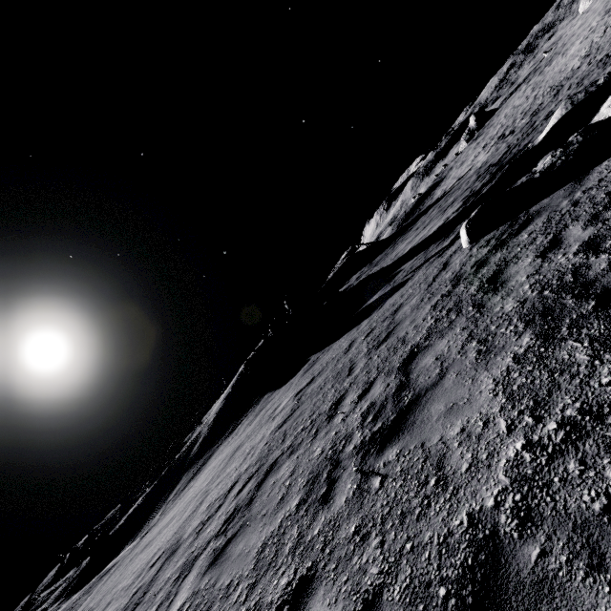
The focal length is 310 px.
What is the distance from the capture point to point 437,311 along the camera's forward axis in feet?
22.3

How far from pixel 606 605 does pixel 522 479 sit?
2.83 feet

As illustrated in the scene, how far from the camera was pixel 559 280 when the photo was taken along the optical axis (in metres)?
4.14

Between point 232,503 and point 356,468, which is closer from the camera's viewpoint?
point 356,468

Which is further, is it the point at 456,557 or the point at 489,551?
the point at 456,557

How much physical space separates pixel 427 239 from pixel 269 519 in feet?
57.4

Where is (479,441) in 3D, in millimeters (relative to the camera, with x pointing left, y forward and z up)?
(-1708, 2994, -1333)

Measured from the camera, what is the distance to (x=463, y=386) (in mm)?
3900

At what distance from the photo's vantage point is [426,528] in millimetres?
2693

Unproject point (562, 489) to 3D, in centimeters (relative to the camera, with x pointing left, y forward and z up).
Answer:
(-177, 211, -127)

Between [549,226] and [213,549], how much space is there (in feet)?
29.6

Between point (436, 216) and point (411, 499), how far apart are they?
2730 cm

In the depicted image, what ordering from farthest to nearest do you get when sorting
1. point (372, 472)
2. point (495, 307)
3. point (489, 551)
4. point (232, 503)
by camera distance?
point (232, 503) → point (495, 307) → point (372, 472) → point (489, 551)

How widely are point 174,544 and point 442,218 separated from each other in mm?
22983

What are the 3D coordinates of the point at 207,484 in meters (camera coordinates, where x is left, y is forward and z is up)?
(3.69, 11.51, -6.74)

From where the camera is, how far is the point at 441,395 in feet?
13.5

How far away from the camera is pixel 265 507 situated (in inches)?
222

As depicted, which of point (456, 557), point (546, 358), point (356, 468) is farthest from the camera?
point (356, 468)

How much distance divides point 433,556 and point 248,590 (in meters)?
2.95

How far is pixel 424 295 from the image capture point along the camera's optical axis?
8.71 metres

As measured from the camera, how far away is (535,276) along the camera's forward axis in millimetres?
4734

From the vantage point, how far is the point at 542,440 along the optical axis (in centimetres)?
250

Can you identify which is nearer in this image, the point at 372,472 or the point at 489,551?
the point at 489,551
